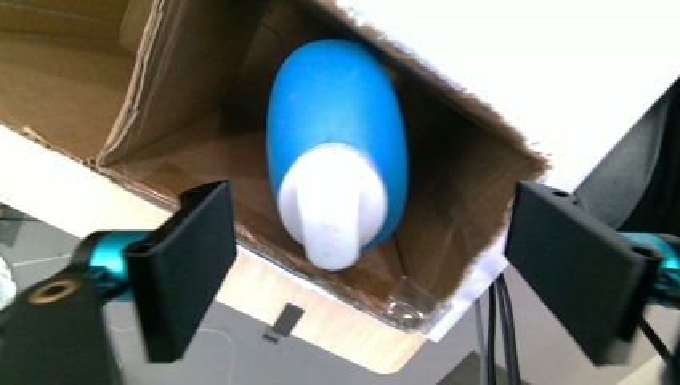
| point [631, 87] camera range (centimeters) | 27.3 |
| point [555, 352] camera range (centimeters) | 127.4 |
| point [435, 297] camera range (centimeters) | 16.2 |
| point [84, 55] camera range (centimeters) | 21.1 |
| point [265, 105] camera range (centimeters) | 28.5 |
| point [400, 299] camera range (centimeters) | 17.5 |
